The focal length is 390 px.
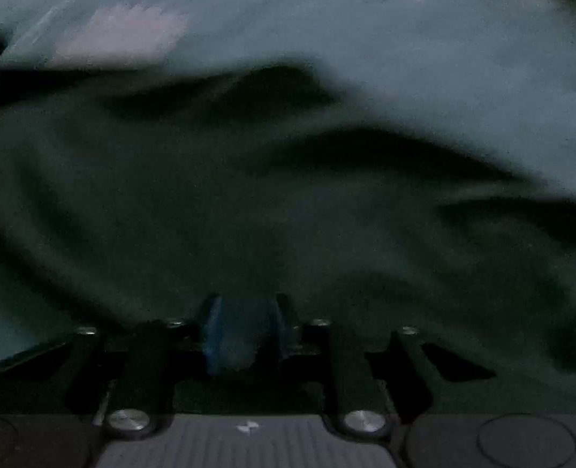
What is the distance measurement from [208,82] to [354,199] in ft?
0.43

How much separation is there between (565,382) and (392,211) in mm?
136

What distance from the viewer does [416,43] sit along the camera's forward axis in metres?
0.32

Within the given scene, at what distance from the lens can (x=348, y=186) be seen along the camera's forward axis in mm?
223

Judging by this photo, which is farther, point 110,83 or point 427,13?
point 427,13

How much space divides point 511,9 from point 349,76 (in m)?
0.31

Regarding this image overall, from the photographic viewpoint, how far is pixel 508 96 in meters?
0.29

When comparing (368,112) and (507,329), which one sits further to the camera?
(368,112)

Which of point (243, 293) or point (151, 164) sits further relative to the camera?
point (151, 164)

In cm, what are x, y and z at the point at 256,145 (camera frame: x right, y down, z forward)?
(-1.9, -5.3, 23.7)

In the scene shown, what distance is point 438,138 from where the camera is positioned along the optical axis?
0.24m

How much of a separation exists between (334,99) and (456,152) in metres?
0.09

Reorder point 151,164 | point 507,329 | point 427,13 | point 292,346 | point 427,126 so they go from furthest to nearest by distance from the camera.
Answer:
point 427,13
point 427,126
point 151,164
point 507,329
point 292,346

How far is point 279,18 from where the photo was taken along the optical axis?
339 millimetres

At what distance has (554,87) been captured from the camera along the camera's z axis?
0.30 m

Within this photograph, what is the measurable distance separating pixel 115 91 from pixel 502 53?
0.36 meters

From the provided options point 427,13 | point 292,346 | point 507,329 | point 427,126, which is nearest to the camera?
point 292,346

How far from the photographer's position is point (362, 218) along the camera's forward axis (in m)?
0.21

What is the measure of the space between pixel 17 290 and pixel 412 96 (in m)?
0.29

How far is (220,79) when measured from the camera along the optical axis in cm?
25.8

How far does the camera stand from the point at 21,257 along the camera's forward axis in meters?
0.19

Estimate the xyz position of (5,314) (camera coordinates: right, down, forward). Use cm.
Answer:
(-15.2, 4.7, 17.5)

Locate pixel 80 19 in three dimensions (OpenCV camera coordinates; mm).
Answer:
(-226, -237, 350)
